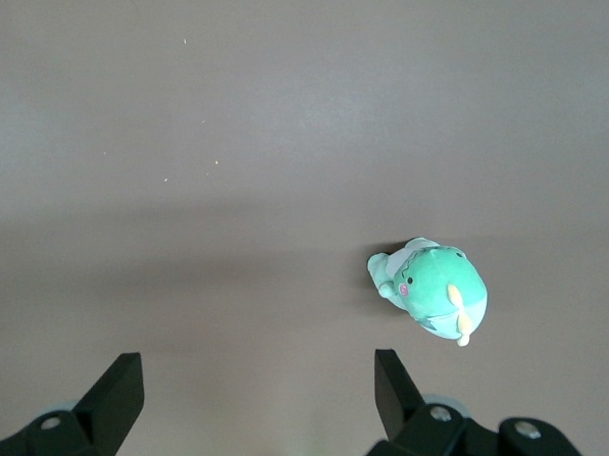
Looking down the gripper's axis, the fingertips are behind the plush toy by 29.2 cm.
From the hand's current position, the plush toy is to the right.
